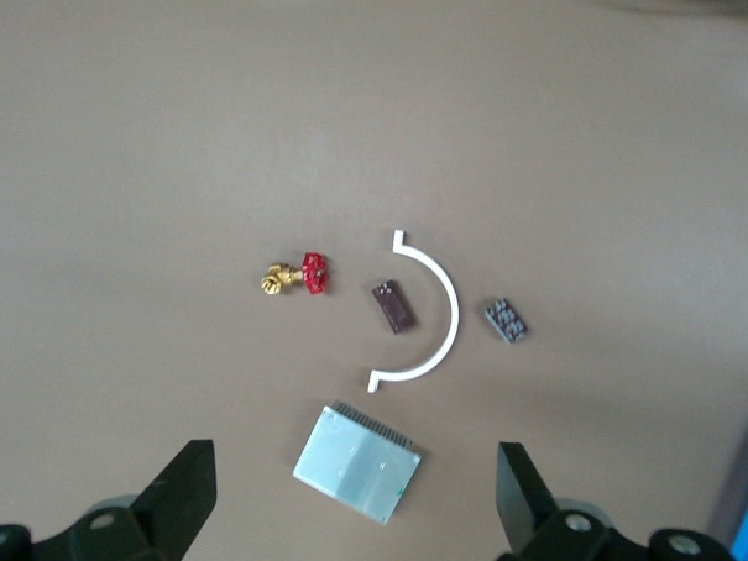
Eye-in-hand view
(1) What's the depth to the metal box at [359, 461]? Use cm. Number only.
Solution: 57.6
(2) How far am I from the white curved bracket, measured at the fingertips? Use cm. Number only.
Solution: 41.9
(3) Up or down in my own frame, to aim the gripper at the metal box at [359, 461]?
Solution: down
